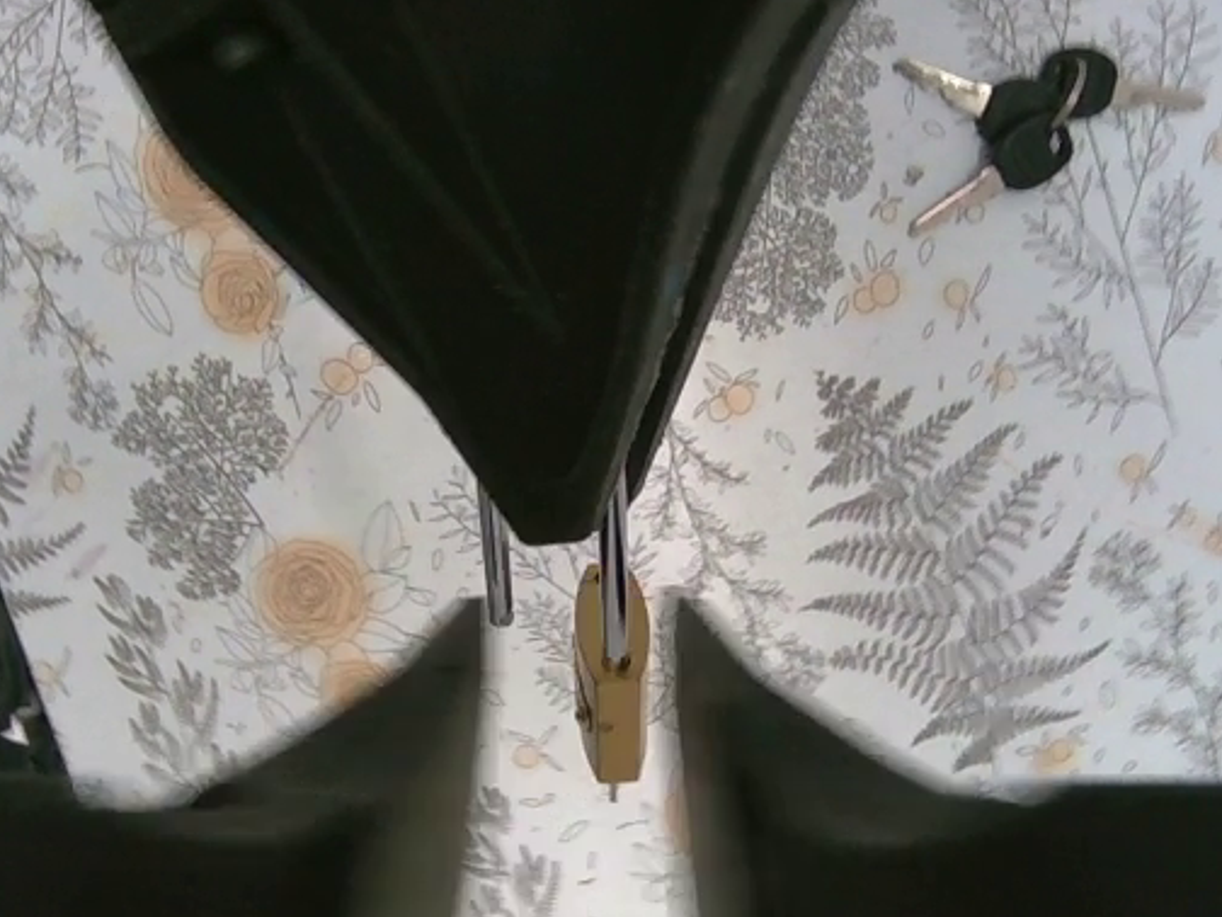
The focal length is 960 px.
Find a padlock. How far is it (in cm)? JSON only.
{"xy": [612, 678], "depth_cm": 15.3}
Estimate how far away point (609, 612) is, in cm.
14.8
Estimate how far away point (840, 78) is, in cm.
30.3
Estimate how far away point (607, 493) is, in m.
0.127
